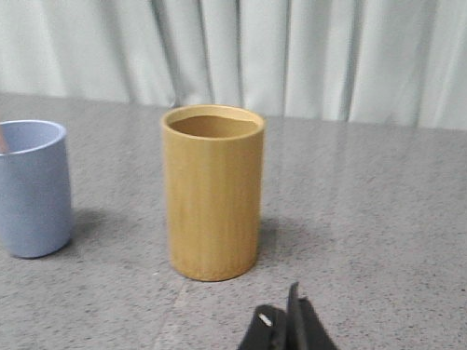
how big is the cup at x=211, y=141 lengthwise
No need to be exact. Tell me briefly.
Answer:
End to end, the cup at x=211, y=141 spans about 15 cm.
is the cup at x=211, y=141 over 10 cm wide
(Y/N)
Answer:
N.
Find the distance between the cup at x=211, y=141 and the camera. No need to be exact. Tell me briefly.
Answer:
Measured from the camera, the cup at x=211, y=141 is 33 cm away.
